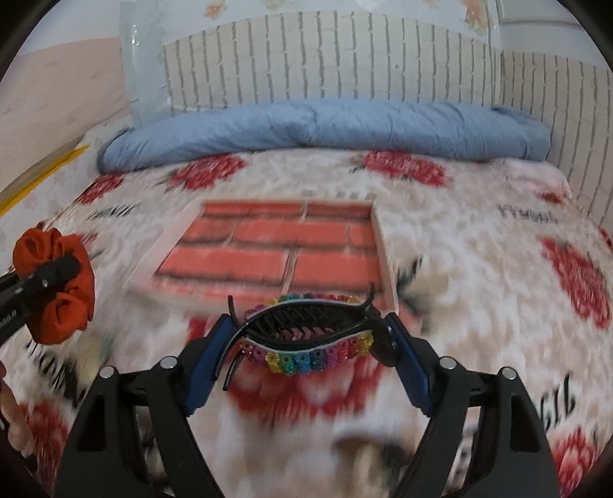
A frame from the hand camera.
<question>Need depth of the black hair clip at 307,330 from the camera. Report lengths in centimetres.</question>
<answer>10.8</answer>
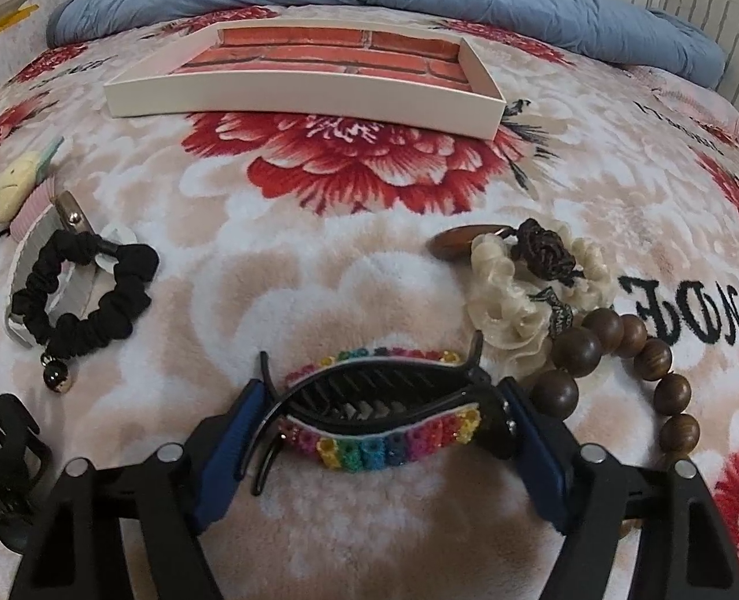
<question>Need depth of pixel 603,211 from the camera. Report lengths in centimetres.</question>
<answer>20.3</answer>
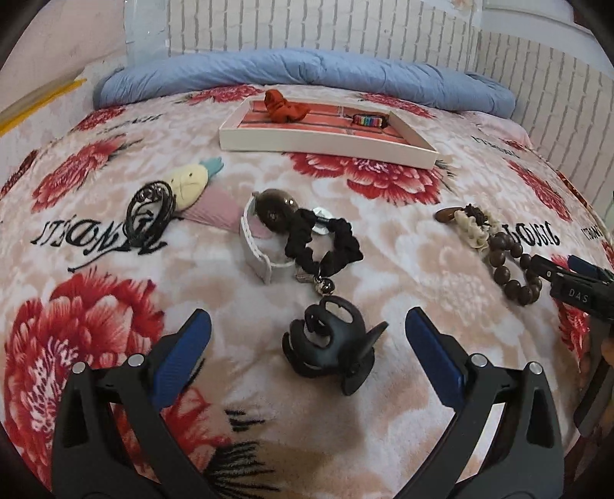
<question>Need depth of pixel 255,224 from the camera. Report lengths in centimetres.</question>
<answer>21.3</answer>
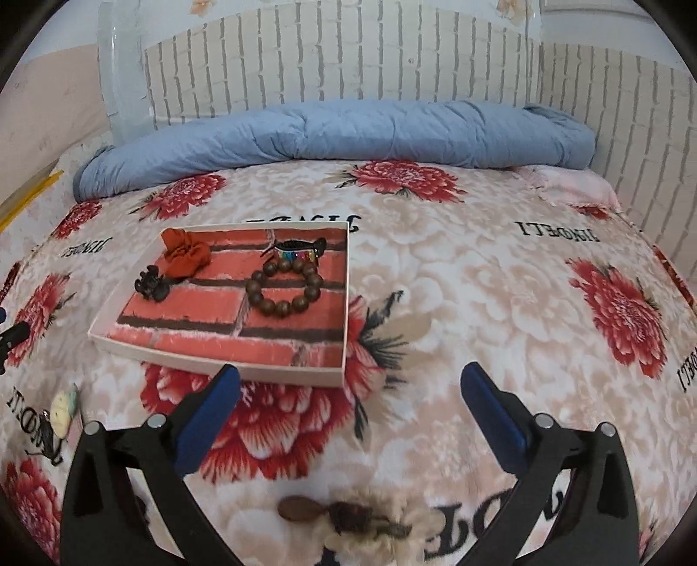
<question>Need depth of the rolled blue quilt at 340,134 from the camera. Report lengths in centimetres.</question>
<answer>64.5</answer>
